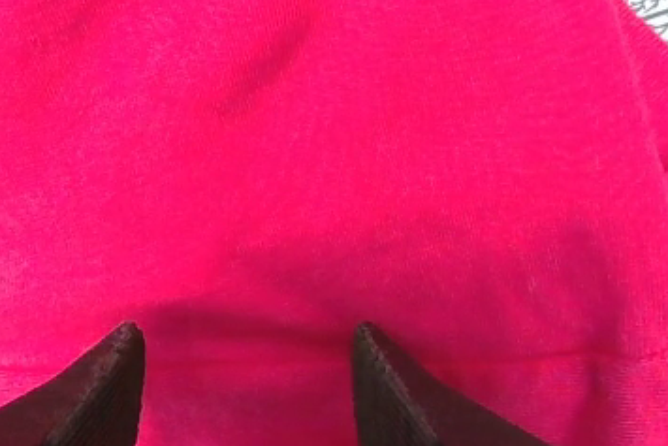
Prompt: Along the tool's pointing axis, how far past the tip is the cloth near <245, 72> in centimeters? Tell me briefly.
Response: Approximately 3.2 centimetres.

